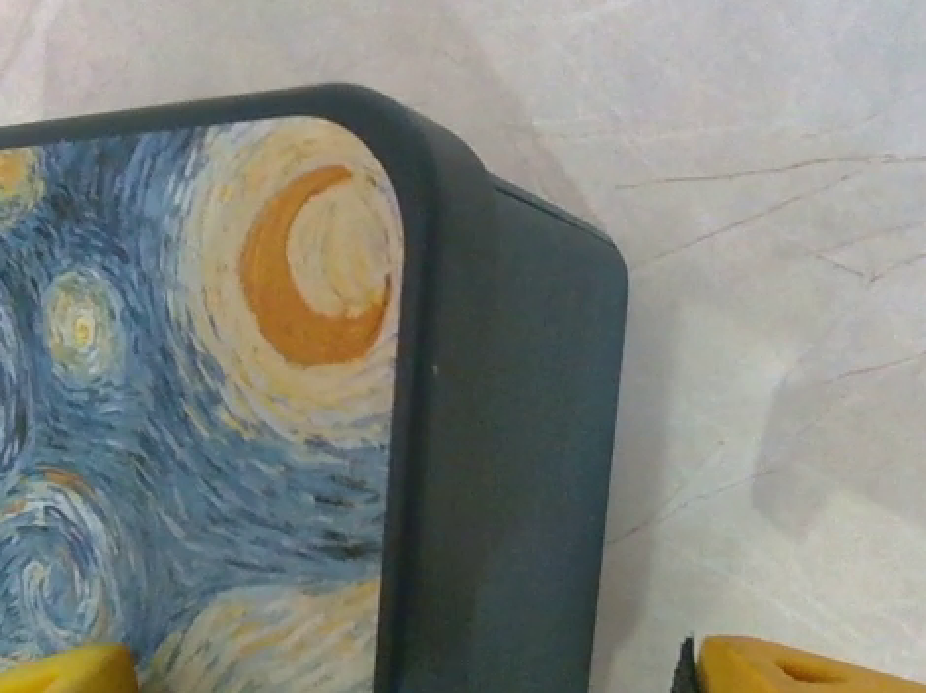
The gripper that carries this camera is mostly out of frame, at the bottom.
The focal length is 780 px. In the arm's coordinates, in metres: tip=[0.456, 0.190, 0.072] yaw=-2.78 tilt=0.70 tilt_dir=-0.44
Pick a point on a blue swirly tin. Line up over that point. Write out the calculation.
Blue swirly tin: at (79, 410)
Going straight down, the gripper lands at: (416, 684)
Gap right in the picture ~ -0.042 m
Gap up in the picture ~ 0.033 m
Picture right, in the arm's axes = (cos(yaw), sin(yaw)) = (cos(-2.78), sin(-2.78)) = (-0.935, -0.354)
Picture up, in the arm's axes = (-sin(yaw), cos(yaw)) = (0.354, -0.935)
Move = gap right * picture right + gap up * picture up = -0.042 * (-0.935, -0.354) + 0.033 * (0.354, -0.935) = (0.051, -0.016) m
Goal = tip + move = (0.456, 0.190) + (0.051, -0.016) = (0.507, 0.174) m
Length of the move = sqrt(0.051**2 + (-0.016)**2) = 0.053 m
Lined up before moving (within 0.02 m)? 0.053 >= 0.02, so no
